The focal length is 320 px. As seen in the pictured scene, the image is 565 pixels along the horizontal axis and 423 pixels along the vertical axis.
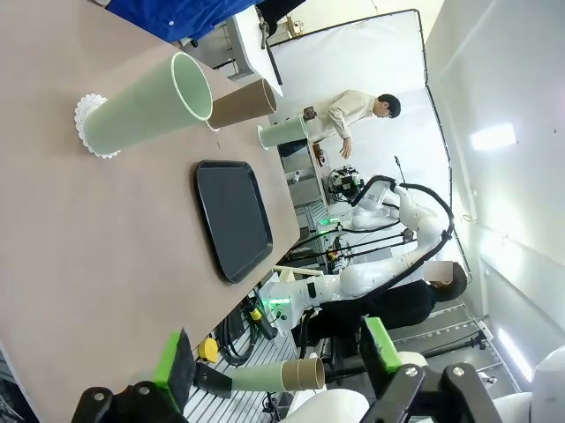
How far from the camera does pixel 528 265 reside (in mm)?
2245

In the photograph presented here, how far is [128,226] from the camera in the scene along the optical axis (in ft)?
1.31

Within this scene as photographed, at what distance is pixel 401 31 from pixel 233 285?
2.86 meters

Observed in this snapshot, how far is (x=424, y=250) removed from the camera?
3.419ft

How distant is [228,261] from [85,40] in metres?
0.51

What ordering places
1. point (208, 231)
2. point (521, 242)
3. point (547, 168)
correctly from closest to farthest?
point (208, 231) → point (547, 168) → point (521, 242)

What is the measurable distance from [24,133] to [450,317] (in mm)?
5112

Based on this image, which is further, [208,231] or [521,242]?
[521,242]

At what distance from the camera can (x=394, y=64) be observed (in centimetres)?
272.6

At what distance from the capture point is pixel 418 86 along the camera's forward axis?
2892 millimetres

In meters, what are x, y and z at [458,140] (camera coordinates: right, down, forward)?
(2.195, -0.939, 3.395)

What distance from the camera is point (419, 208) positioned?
114.8 cm

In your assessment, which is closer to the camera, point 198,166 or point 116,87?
point 116,87

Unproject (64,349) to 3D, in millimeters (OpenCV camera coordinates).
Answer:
(-208, 128, 244)

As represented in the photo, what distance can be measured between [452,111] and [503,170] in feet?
3.93

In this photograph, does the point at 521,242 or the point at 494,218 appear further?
the point at 494,218

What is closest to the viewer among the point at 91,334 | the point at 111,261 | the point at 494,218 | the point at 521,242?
the point at 91,334

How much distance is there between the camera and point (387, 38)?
2.54 m

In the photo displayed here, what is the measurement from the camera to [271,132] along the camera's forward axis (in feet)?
3.58

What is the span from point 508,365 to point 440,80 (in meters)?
3.51

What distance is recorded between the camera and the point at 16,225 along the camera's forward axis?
0.23m

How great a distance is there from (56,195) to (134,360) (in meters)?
0.21

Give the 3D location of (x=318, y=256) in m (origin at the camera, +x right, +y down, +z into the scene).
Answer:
(0.341, 0.323, 2.677)
